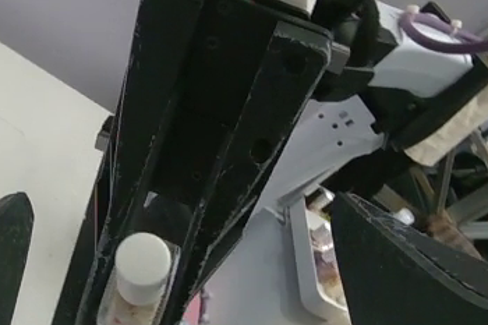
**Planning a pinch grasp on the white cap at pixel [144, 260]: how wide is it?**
The white cap at pixel [144, 260]: about 0.6 inches.

